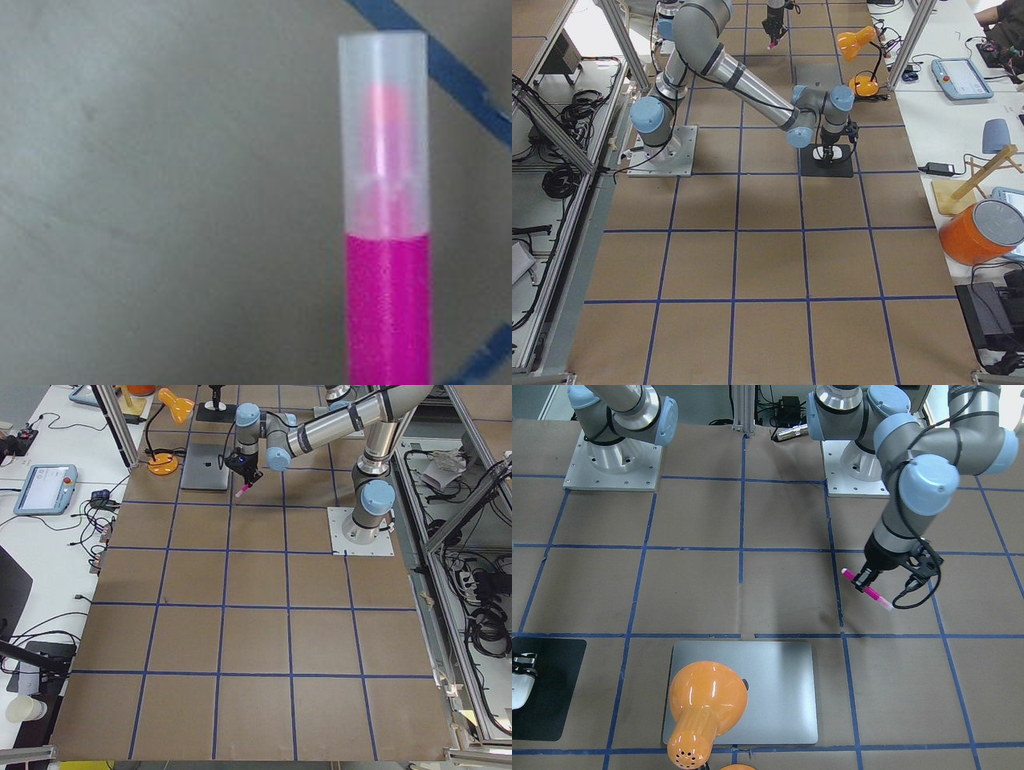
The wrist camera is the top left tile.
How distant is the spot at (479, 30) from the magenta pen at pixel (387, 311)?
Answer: Best guess: 0.120 meters.
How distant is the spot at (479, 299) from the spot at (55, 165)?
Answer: Best guess: 0.138 meters.
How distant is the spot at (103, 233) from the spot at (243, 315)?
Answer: Best guess: 0.051 meters.
